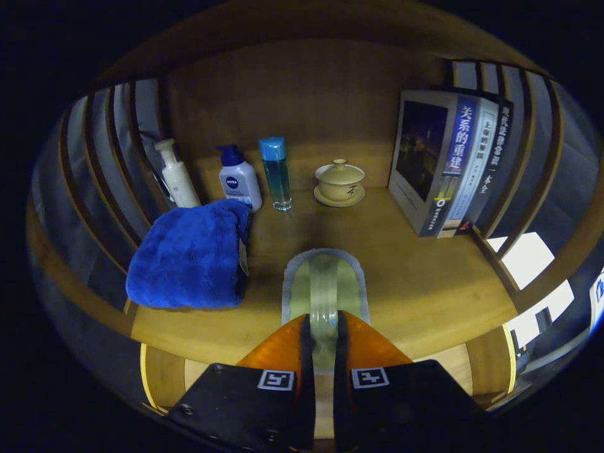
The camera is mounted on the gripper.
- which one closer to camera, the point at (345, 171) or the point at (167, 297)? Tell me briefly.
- The point at (167, 297) is closer.
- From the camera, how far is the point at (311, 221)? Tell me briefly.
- 34.5 cm.
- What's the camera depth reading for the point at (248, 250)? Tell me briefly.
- Approximately 30.2 cm.
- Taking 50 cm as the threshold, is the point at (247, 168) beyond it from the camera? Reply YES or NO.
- NO.
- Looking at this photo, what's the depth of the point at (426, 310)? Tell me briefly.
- Roughly 18.7 cm from the viewpoint.
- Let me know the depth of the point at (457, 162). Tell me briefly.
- 18.5 cm from the camera.
